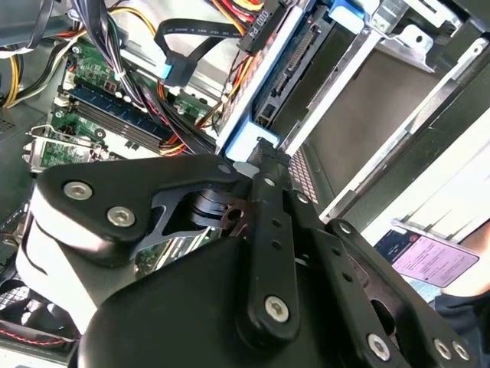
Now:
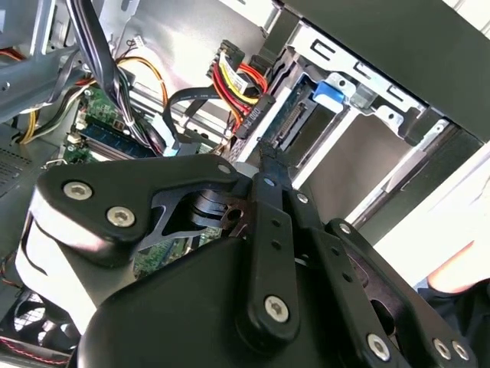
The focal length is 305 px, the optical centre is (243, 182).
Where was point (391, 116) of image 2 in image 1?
[419, 38]
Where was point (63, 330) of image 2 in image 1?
[50, 310]
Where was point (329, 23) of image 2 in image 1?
out of view
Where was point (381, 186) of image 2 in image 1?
[405, 126]
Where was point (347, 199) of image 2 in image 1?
[360, 157]
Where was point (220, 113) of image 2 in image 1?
[219, 76]
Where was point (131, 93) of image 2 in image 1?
[123, 51]
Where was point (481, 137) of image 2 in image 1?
out of view
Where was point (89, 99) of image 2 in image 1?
[77, 57]
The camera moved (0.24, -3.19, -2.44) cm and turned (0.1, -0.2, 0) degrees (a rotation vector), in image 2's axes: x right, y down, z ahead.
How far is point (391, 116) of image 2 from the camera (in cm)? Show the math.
Same point in image 1: (419, 38)
Lens distortion: small
Corrected for the turn = (419, 38) rotated by (-0.1, 0.2, 0) degrees = (420, 38)
Parallax in y = 38 - 116 = -78 px
Pixels from centre = 38 - 182 = -144 px
Depth = (focal length * move down - pixels from centre * move ahead) / parallax = (305 * (-3.19) - (-144) * (-2.44)) / (-78) = (-972.95 - 351.36) / (-78) = -1324.31 / (-78) = 17.0 cm
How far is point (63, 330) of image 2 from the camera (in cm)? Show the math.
Same point in image 1: (50, 310)
Lens distortion: small
Corrected for the turn = (50, 310) rotated by (-0.1, 0.2, 0) degrees = (51, 310)
Parallax in y = 310 - 330 = -20 px
Pixels from centre = 310 - 182 = 128 px
Depth = (focal length * move down - pixels from centre * move ahead) / parallax = (305 * (-3.19) - 128 * (-2.44)) / (-20) = (-972.95 - (-312.32)) / (-20) = -660.63 / (-20) = 33.0 cm
